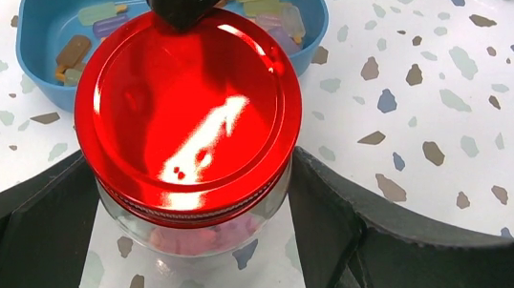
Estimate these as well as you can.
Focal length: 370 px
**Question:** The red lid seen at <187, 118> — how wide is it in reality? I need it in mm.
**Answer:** 59 millimetres.

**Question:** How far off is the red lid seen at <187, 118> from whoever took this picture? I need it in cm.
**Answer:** 9.7 centimetres.

